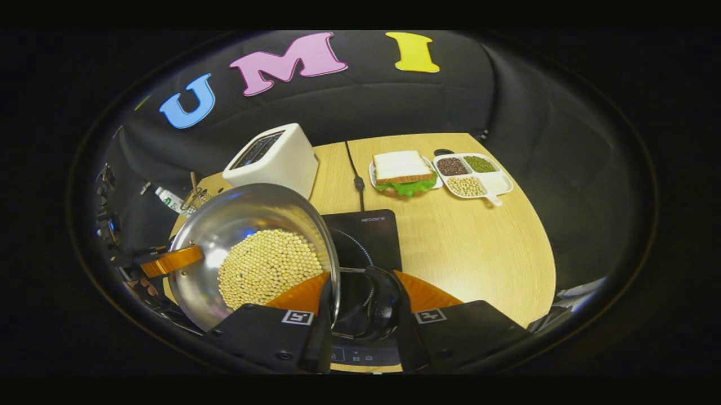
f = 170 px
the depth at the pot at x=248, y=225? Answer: 207 millimetres
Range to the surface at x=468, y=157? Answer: 347 millimetres
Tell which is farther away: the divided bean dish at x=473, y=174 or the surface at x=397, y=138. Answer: the surface at x=397, y=138
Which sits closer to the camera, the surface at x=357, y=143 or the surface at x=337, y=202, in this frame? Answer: the surface at x=337, y=202
